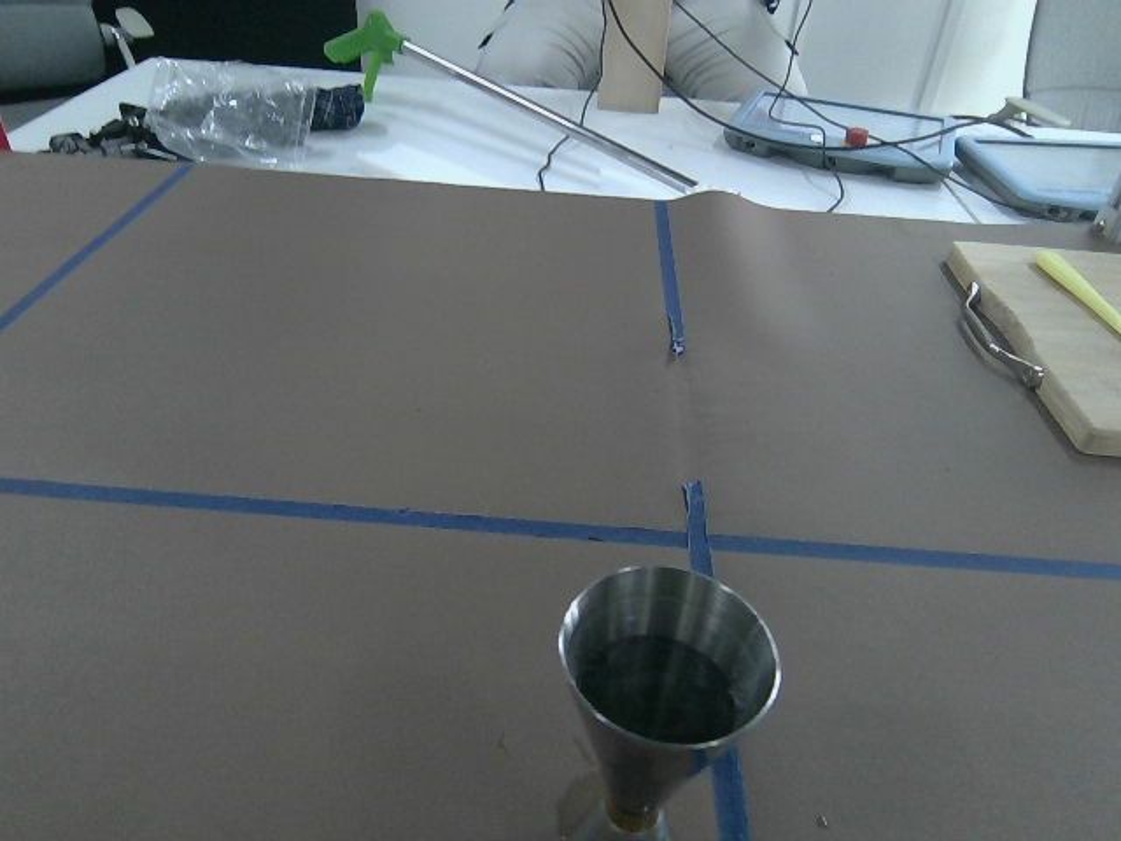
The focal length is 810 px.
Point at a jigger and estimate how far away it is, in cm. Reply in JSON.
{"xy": [668, 656], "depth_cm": 20.5}
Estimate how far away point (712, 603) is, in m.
0.196
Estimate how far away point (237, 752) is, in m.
0.276
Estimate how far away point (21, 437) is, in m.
0.403
